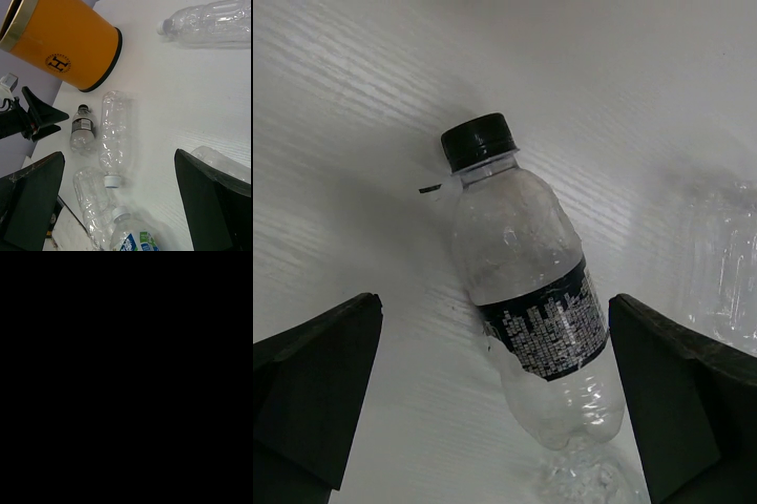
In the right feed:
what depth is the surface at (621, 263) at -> The depth is 9.2 in.
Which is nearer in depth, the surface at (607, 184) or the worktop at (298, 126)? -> The worktop at (298, 126) is the nearer one.
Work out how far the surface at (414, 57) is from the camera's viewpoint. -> It's roughly 7.1 in from the lens.
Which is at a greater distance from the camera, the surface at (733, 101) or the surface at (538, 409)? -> The surface at (733, 101).
